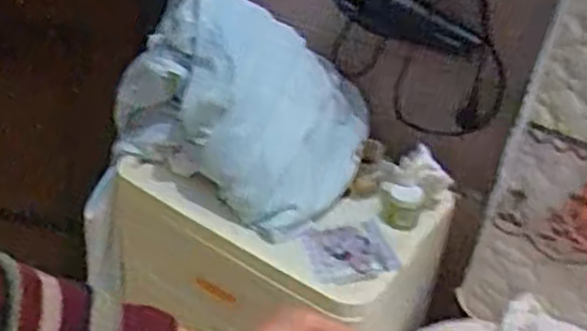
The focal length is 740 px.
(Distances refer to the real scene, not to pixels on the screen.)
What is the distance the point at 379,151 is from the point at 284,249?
0.803 ft

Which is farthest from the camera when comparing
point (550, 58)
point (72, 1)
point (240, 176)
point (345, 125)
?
point (72, 1)

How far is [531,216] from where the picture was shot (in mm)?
1092

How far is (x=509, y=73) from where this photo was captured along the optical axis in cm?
114.6

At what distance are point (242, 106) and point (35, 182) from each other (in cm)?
55.7

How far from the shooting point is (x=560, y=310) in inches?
44.03

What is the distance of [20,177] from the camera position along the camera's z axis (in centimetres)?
145.7

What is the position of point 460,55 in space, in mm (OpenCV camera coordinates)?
(262, -173, 1162)

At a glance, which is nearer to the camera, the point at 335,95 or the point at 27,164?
the point at 335,95

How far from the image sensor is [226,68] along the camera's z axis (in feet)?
3.79

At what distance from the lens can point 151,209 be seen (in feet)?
3.98

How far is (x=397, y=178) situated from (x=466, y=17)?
0.917 ft

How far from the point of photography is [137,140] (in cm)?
125.2

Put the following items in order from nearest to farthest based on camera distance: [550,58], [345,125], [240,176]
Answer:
[550,58], [240,176], [345,125]

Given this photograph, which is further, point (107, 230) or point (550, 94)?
point (107, 230)

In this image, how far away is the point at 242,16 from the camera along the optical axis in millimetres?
1176

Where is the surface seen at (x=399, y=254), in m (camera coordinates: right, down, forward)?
(0.159, 0.133, 1.121)

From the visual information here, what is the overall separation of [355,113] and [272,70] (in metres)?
0.18

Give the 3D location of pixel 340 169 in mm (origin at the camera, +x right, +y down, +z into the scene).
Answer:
(76, 7, 1204)

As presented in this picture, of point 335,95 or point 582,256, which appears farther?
point 335,95

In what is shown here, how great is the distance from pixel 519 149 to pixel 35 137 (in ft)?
2.99

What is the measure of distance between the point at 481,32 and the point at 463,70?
0.292 feet

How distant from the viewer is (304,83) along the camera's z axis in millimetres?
1195
